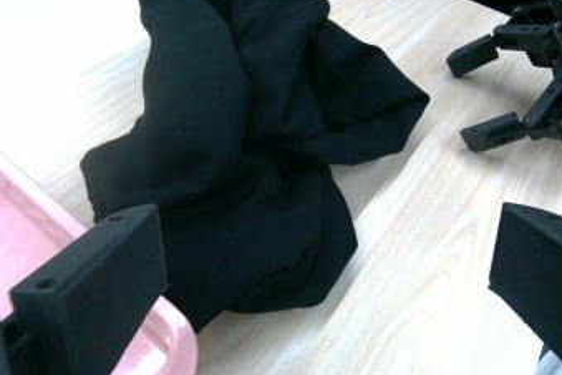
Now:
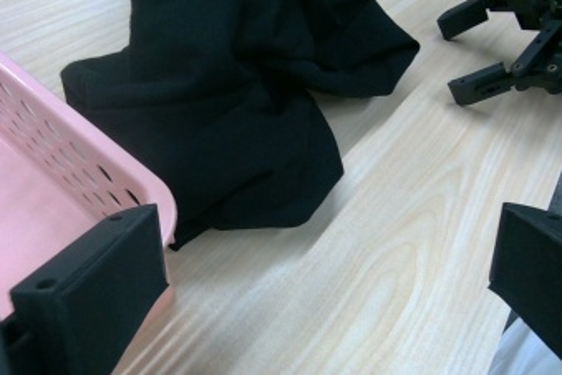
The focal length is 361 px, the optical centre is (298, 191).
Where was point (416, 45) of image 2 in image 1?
[427, 98]
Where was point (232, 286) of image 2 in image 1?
[252, 367]
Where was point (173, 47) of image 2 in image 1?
[186, 149]
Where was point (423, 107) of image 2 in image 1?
[435, 155]
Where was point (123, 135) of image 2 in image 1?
hidden
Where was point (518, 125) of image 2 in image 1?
[533, 168]
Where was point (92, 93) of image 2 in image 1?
[111, 198]
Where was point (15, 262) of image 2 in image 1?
hidden
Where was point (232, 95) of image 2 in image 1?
[245, 186]
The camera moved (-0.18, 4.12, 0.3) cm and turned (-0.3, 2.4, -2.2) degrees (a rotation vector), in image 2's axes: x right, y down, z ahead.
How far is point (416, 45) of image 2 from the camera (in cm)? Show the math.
Same point in image 1: (427, 98)
Lens distortion: small
Without the rotation = (427, 98) rotated by (0.3, -2.4, 2.2) degrees = (414, 102)
Disparity in y = 102 - 45 = 57 px
Pixels from centre = 102 - 191 = -89 px
Depth = (focal length × move down - pixels from centre × move ahead) / disparity = (361 × 4.12 - (-89) × 0.3) / 57 = (1487.32 - (-26.7)) / 57 = 1514.02 / 57 = 26.6 cm
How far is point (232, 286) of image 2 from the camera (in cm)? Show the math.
Same point in image 1: (252, 367)
Lens distortion: small
Without the rotation = (252, 367) rotated by (0.3, -2.4, 2.2) degrees = (230, 364)
Disparity in y = 364 - 286 = 78 px
Pixels from centre = 364 - 191 = 173 px
Depth = (focal length × move down - pixels from centre × move ahead) / disparity = (361 × 4.12 - 173 × 0.3) / 78 = (1487.32 - 51.9) / 78 = 1435.42 / 78 = 18.4 cm
